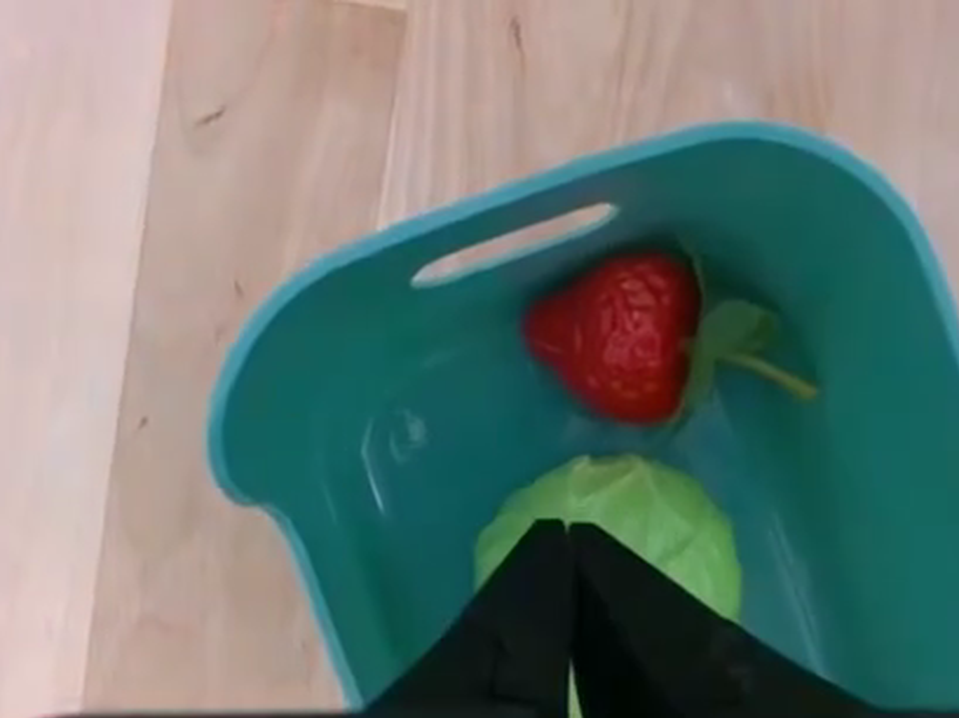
Q: Is the red fruit near (x=608, y=329) small enough across to fit between gripper fingers set to 2 inches?
A: yes
Q: Taking the red fruit near (x=608, y=329) as the fixed target, in which direction, right or left, must the teal tub near (x=390, y=414) travel within the frame?
A: right
